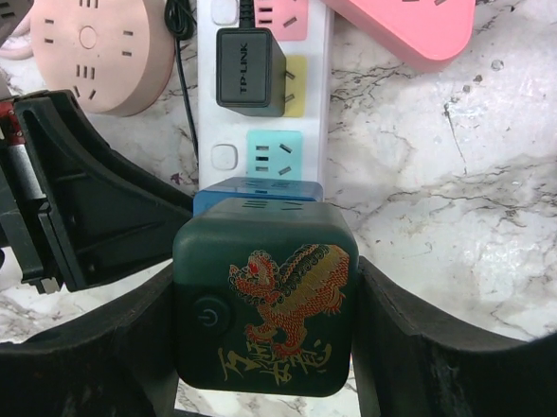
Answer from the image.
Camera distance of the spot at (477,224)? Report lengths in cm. 22
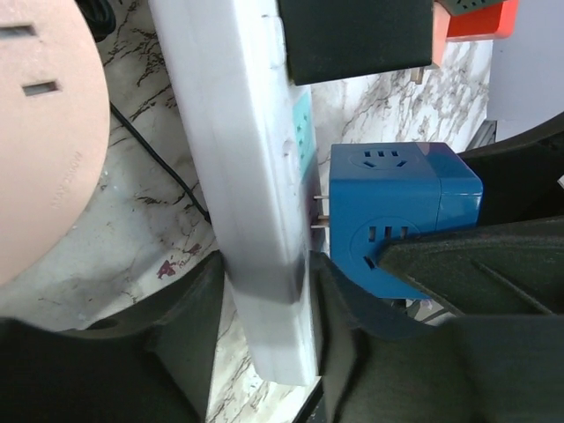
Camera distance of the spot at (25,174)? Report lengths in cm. 9
